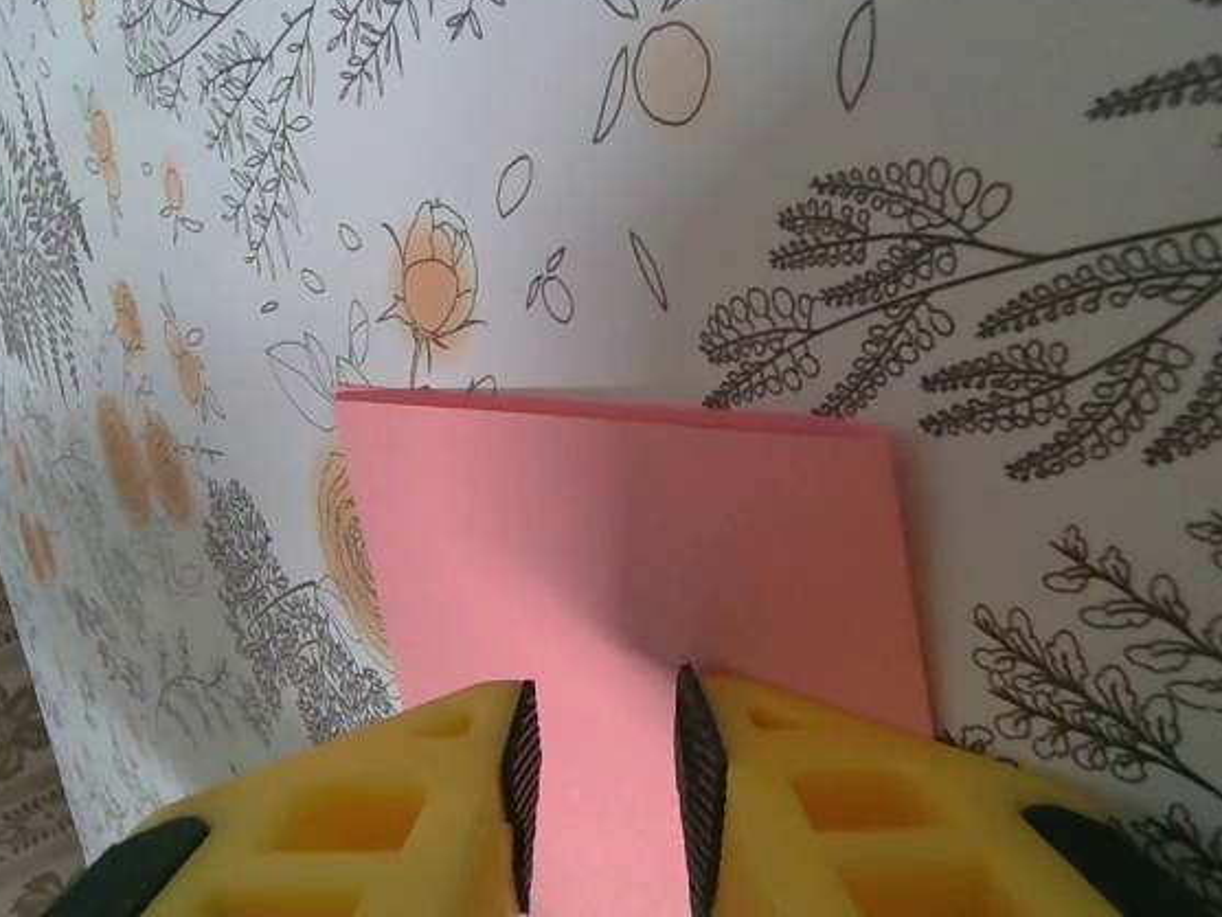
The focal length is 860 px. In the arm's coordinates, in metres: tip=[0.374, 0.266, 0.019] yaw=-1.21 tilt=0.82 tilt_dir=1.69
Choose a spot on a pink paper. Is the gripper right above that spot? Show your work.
Pink paper: pixel (569, 545)
Where the gripper would land: (656, 689)
Offset right in the image: about -0.013 m
Offset up in the image: about 0.014 m
Image right, in the arm's axes = (cos(yaw), sin(yaw)) = (cos(-1.21), sin(-1.21)) = (0.353, -0.936)
Image up, in the arm's axes = (-sin(yaw), cos(yaw)) = (0.936, 0.353)
Move = offset right * image right + offset up * image up = -0.013 * (0.353, -0.936) + 0.014 * (0.936, 0.353) = (0.009, 0.017) m
Goal = tip + move = (0.374, 0.266) + (0.009, 0.017) = (0.383, 0.283) m
Distance to move = sqrt(0.009^2 + 0.017^2) = 0.019 m
Lined up (within 0.02 m)? 0.019 < 0.02, so yes
